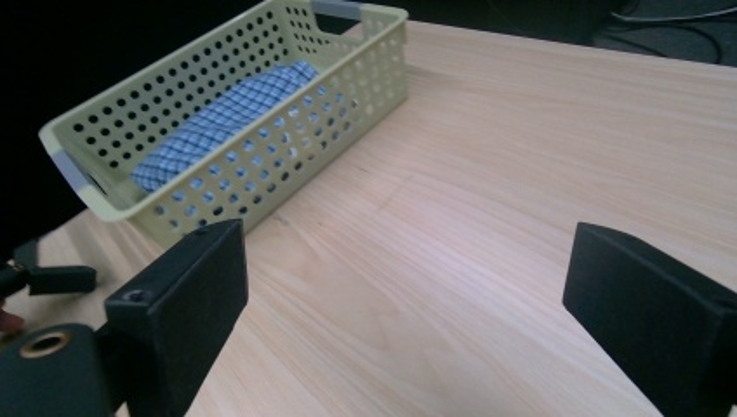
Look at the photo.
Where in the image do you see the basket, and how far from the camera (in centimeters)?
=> (287,157), 31 centimeters
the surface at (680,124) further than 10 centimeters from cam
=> Yes
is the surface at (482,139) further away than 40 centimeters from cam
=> No
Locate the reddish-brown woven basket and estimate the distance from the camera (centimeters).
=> Not in the image
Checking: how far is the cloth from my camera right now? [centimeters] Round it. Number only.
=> 36
